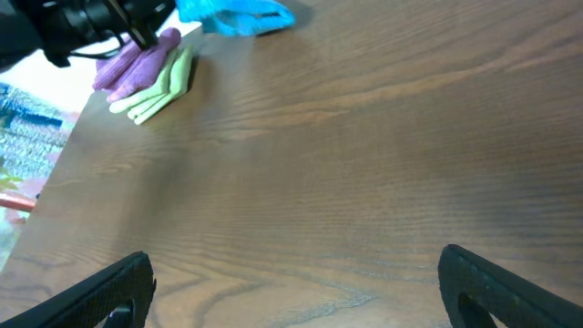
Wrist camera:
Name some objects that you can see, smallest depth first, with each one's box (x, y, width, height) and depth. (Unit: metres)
light green towel: [109, 49, 69, 64], 0.547 m
purple towel: [93, 27, 88, 75], 0.554 m
light green towel: [134, 46, 59, 79], 0.560 m

